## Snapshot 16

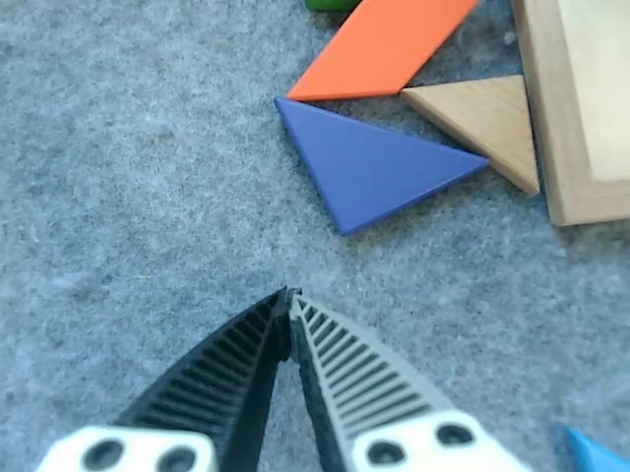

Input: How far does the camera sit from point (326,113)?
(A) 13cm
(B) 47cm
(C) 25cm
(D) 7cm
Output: (A)
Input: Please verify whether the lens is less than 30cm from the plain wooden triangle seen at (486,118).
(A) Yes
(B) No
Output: (A)
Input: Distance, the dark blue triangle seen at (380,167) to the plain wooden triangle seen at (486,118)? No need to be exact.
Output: 3cm
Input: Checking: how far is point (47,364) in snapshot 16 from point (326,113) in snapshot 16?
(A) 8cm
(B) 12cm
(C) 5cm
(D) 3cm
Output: (B)
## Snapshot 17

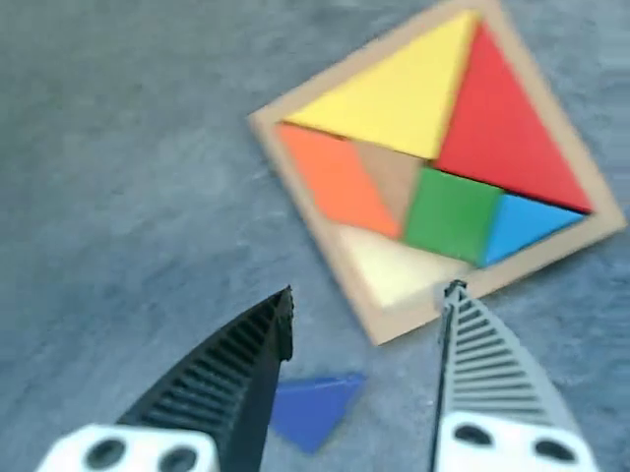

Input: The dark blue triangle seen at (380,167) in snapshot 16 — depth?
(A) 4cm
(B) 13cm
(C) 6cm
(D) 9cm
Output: (B)
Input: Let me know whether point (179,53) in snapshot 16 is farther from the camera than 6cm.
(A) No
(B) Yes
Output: (B)
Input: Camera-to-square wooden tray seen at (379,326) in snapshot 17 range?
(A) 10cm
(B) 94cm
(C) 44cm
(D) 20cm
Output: (D)
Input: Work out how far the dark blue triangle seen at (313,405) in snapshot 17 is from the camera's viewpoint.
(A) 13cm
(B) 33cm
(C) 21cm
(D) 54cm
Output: (C)
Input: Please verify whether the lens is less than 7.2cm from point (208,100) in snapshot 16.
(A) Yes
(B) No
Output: (B)
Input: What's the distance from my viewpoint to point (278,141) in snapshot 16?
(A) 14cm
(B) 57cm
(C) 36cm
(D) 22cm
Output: (A)
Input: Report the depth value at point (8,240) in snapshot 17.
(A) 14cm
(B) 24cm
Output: (B)
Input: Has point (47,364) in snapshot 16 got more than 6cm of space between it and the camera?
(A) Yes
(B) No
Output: (A)
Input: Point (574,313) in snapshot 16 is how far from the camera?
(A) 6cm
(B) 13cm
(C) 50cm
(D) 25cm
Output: (B)
